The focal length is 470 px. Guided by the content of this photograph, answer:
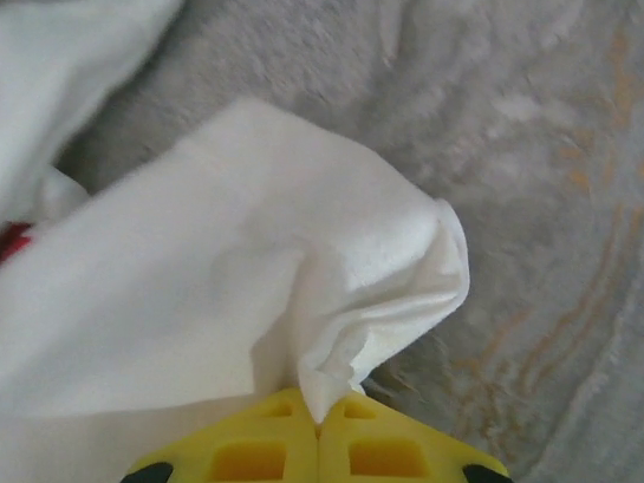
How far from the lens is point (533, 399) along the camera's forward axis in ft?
0.314

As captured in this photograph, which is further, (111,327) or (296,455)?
(111,327)

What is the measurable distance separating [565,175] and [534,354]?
37 mm

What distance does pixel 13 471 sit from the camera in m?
0.094

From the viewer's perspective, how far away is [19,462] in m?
0.094

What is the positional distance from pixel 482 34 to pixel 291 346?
80 millimetres

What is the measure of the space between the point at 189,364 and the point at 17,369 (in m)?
0.040

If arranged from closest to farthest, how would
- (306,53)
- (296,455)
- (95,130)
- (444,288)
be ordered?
1. (296,455)
2. (444,288)
3. (306,53)
4. (95,130)

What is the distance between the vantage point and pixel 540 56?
9.8 cm

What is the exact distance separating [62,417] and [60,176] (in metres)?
0.084

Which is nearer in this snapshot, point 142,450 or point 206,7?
point 142,450

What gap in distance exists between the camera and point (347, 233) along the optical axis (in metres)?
0.089

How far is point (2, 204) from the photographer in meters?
0.126

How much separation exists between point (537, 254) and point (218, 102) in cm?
9.7

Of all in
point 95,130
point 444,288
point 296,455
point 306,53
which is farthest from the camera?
point 95,130

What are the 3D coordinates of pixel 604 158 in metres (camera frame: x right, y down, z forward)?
(0.056, -0.016, 0.092)

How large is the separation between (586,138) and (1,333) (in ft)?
0.426

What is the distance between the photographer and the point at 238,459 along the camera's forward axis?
0.071 metres

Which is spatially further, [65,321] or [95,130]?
[95,130]

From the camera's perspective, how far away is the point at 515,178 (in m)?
0.099

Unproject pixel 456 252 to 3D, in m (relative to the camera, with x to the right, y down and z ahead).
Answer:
(0.025, 0.002, 0.088)

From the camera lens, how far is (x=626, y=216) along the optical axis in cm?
9.0

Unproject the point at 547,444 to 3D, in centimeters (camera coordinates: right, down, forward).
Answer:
(4.6, 4.1, 9.4)
